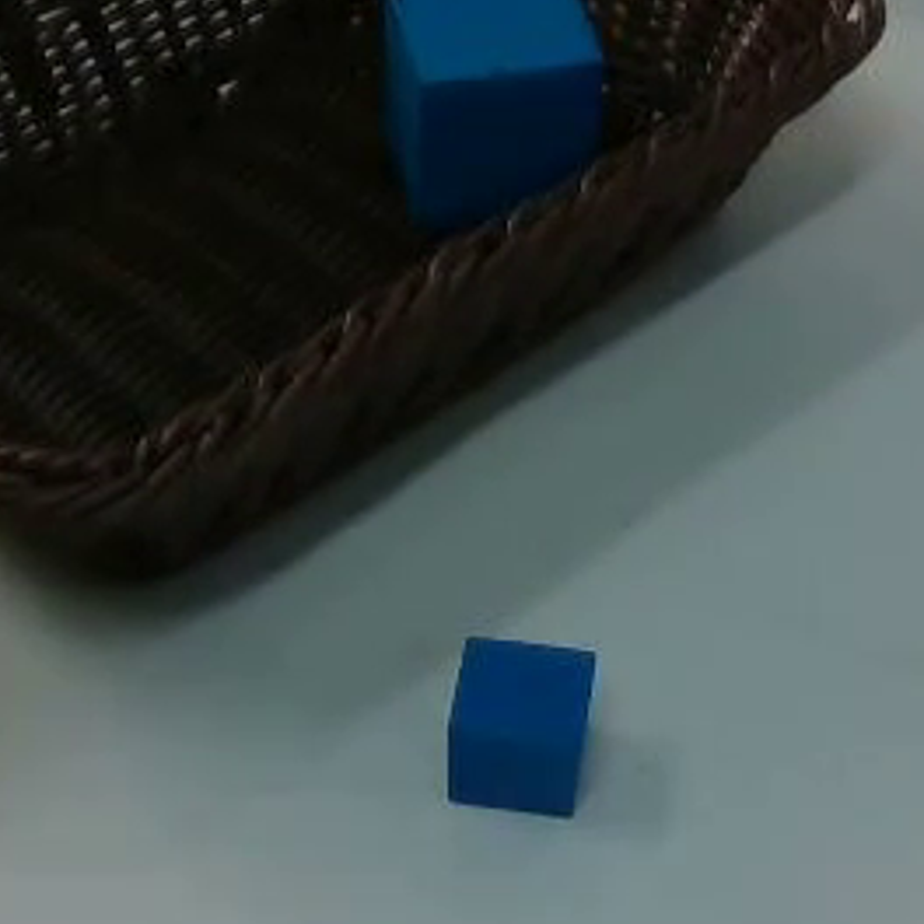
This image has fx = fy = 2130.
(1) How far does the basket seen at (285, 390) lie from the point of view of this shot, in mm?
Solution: 480 millimeters
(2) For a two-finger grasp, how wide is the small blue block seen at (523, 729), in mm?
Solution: 30 millimeters
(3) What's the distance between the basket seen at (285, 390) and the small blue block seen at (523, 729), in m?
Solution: 0.094 meters
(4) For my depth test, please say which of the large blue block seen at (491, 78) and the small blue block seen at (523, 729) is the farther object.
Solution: the large blue block
